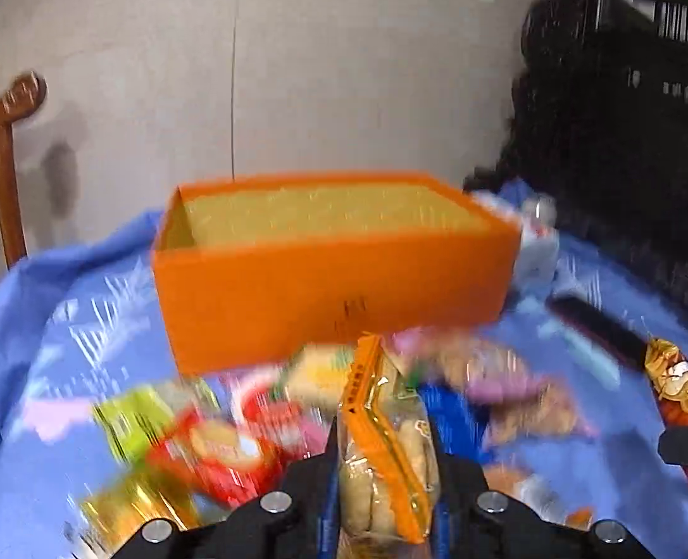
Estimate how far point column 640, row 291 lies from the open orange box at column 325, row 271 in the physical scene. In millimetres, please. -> Approximately 483 mm.
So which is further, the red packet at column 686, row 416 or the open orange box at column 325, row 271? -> The open orange box.
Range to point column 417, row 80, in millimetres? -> Approximately 585 mm.
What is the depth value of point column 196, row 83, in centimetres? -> Approximately 49.9 cm.
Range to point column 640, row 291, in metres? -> Approximately 0.464 m.
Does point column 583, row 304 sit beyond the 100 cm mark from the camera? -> Nope.
